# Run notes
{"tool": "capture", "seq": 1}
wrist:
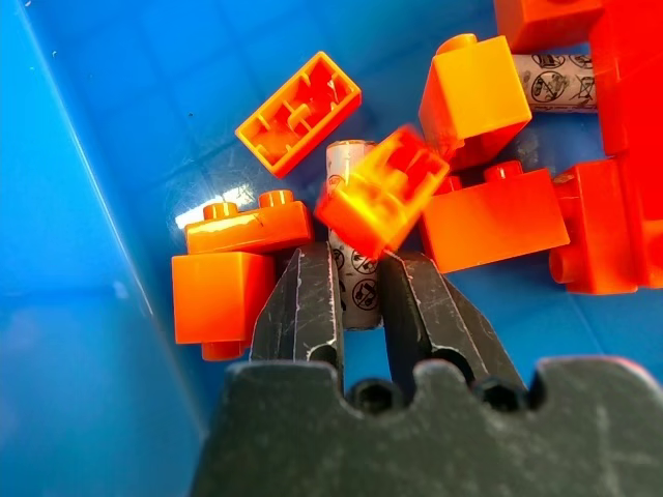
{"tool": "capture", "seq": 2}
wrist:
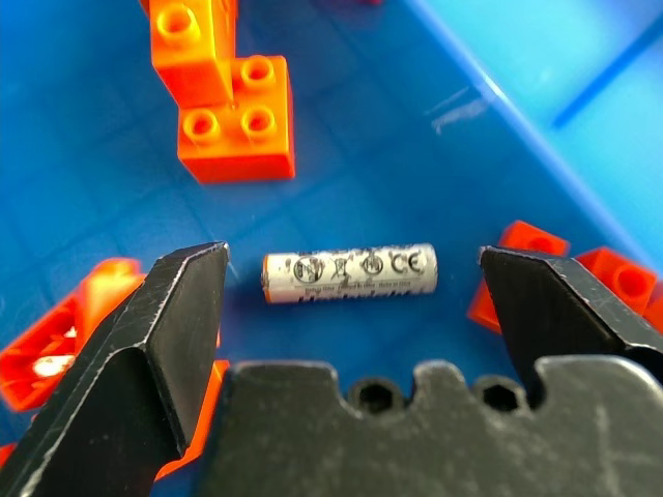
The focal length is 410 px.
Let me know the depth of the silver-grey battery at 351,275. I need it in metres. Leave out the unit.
0.105

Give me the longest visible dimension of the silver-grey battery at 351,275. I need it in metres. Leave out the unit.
0.046

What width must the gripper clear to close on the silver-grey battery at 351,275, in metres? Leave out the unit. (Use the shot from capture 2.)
0.012

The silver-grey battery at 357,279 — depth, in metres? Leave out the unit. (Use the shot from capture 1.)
0.107

